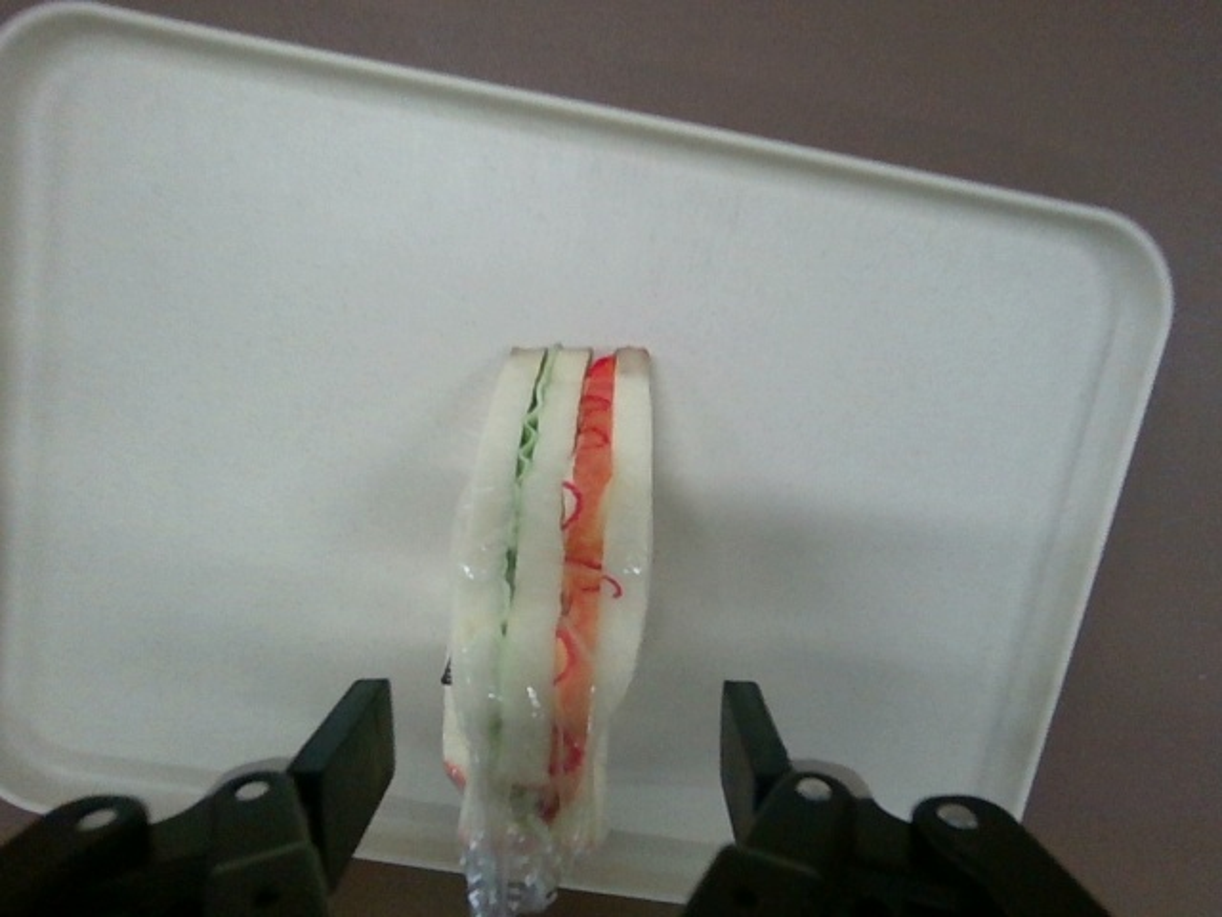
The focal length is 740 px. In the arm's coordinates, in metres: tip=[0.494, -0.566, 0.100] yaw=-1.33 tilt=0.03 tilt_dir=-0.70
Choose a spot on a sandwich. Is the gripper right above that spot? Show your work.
Sandwich: pixel (554, 595)
Spot straight below the gripper: (563, 684)
Error right in the image ≈ -0.002 m
Error up in the image ≈ 0.019 m
Image right, in the arm's axes = (cos(yaw), sin(yaw)) = (cos(-1.33), sin(-1.33)) = (0.238, -0.971)
Image up, in the arm's axes = (-sin(yaw), cos(yaw)) = (0.971, 0.238)
Move = error right × image right + error up × image up = -0.002 × (0.238, -0.971) + 0.019 × (0.971, 0.238) = (0.018, 0.006) m
Goal = tip + move = (0.494, -0.566) + (0.018, 0.006) = (0.512, -0.560) m
Distance to move = √(0.018² + 0.006²) = 0.019 m
Lined up (within 0.02 m)? 0.019 < 0.02, so yes
